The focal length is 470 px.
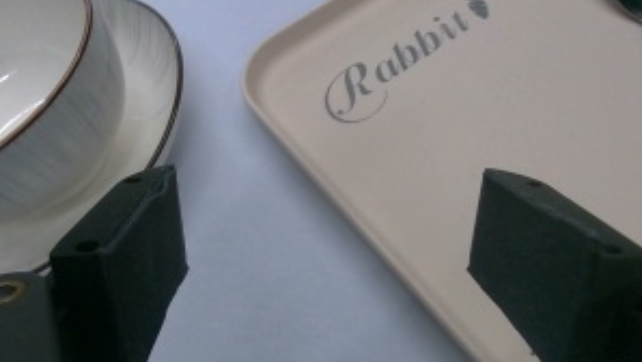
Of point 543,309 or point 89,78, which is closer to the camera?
point 543,309

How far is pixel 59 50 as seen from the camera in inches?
8.27

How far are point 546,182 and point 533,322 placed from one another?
0.11m

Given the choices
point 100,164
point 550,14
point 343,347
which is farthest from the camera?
point 550,14

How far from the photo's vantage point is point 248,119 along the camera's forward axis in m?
0.23

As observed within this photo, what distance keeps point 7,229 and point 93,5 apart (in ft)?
0.35

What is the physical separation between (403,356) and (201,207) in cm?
10.6

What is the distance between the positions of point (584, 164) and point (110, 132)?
7.34 inches

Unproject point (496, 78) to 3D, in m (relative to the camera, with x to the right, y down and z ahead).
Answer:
(0.078, -0.046, 0.217)

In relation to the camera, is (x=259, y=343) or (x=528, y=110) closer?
(x=259, y=343)

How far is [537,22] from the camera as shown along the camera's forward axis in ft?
0.76

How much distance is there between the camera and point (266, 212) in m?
0.20

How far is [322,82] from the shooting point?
0.762 ft

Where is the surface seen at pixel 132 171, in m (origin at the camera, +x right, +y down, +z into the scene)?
(-0.087, -0.004, 0.211)

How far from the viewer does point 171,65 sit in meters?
0.22

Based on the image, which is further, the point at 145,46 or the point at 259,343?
the point at 145,46

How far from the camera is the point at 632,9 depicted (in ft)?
0.73

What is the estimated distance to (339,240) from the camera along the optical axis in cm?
18.6

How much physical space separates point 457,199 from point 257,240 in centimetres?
8.2

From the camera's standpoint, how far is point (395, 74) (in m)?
0.23

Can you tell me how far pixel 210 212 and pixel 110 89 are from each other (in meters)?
0.06

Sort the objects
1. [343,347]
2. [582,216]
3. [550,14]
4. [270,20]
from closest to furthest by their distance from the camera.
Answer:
[582,216]
[343,347]
[550,14]
[270,20]

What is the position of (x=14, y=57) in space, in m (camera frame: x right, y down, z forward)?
(-0.143, -0.058, 0.214)
